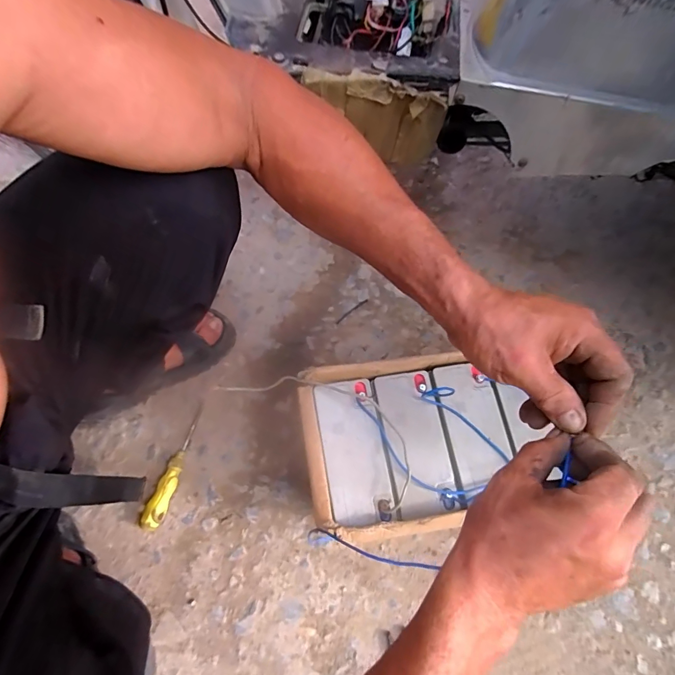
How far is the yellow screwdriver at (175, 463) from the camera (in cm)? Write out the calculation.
Edges: (204, 401), (141, 528)
True size across the view ≈ 22.4 cm
Apparent size = √((204 − 141)² + (528 − 401)²) = 142 px
Focal length ≈ 390 px
Distance = focal length × true size ÷ apparent size = 390 × 22.4 ÷ 142 = 61.5 cm
